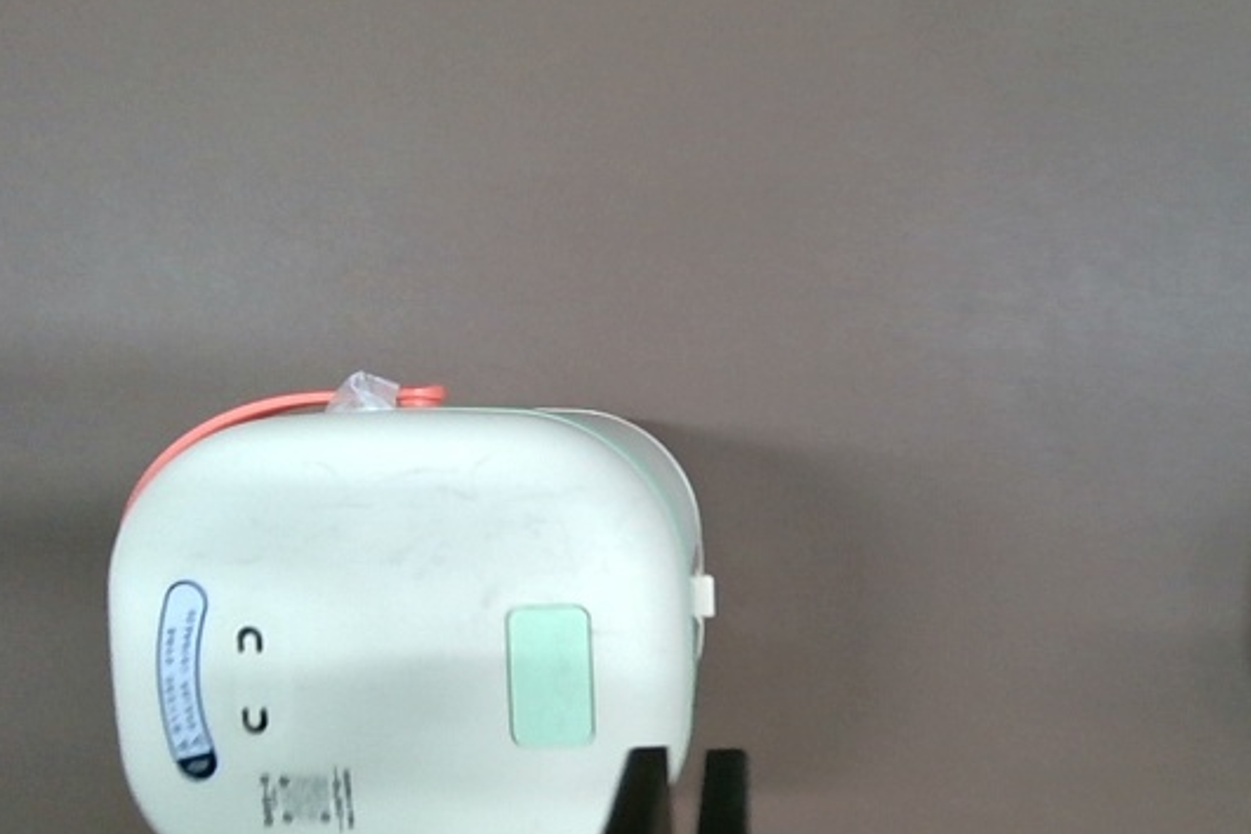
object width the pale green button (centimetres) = 3
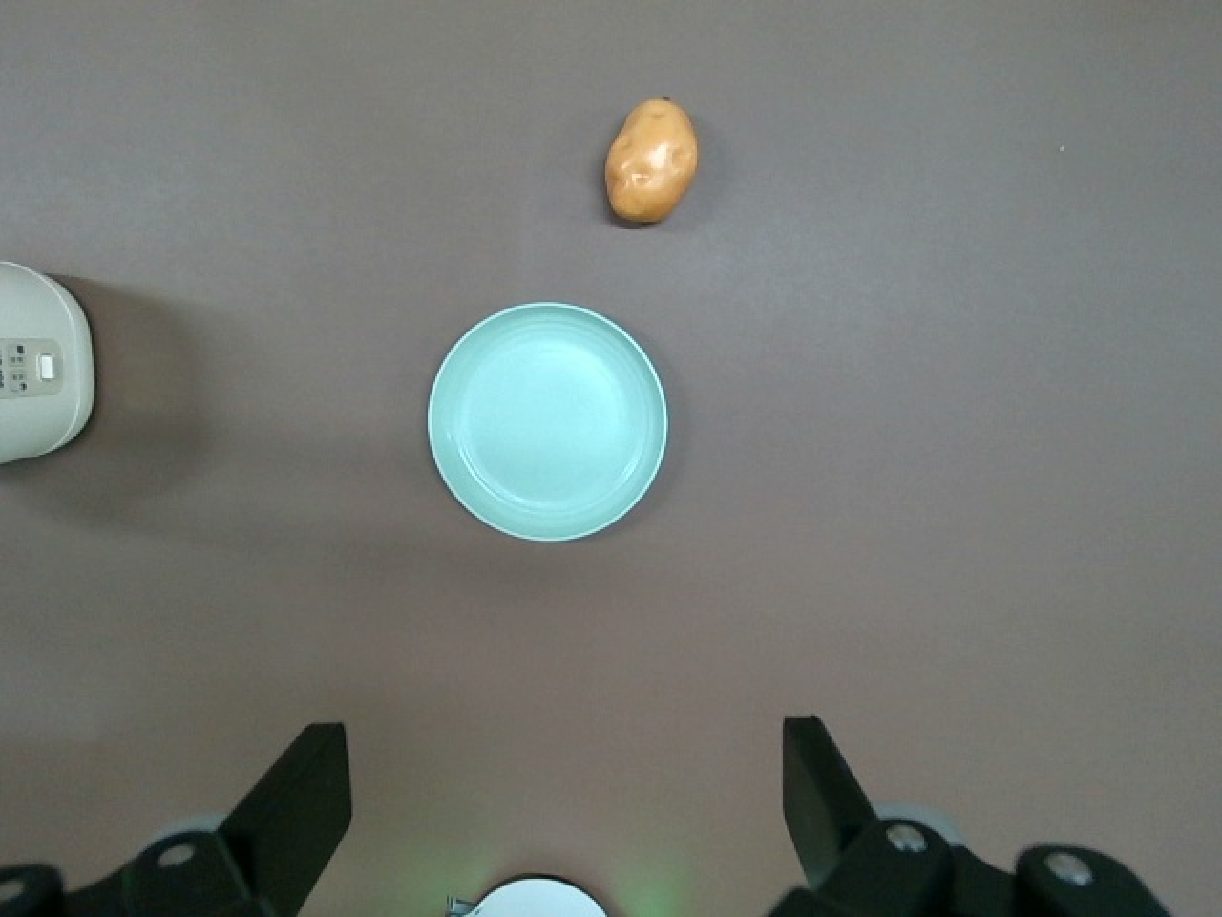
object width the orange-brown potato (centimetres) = 7
